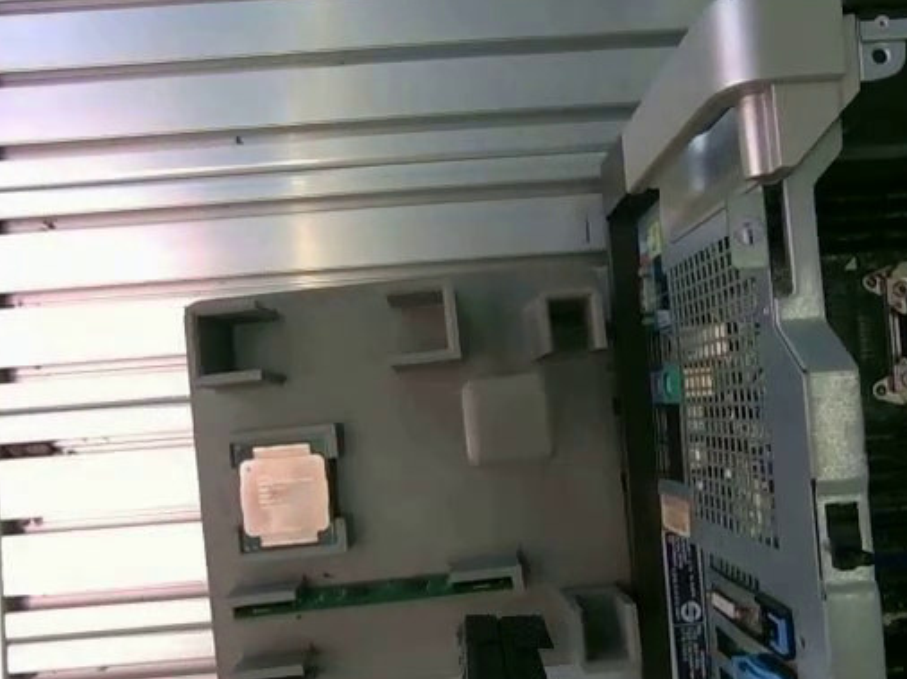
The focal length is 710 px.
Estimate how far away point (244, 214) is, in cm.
38.0
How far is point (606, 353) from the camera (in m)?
0.374
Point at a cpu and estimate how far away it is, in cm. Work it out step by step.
Location: (282, 489)
Opposite edges: (281, 447), (288, 545)
Size in pixels = √((288 − 281)² + (545 − 447)²) = 98 px
Physical size ≈ 4.9 cm
Distance from the camera = focal length × physical size / size in pixels = 710 × 4.9 / 98 = 35.5 cm
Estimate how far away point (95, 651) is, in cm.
36.8
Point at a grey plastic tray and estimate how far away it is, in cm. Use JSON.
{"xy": [425, 601], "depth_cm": 36.5}
